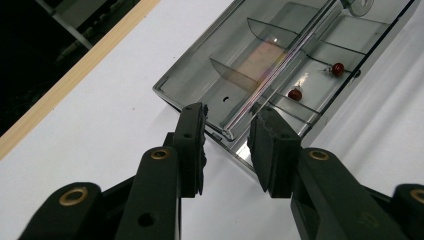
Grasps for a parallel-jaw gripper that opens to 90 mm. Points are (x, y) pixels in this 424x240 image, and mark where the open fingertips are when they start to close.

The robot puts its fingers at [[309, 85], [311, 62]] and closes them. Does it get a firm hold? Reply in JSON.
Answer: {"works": false, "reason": "misses"}

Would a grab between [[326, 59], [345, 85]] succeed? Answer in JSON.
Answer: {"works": true}

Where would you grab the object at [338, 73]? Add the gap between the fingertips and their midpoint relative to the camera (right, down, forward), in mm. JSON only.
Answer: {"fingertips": [[326, 87], [338, 59]], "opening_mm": 30, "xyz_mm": [105, -40, 185]}

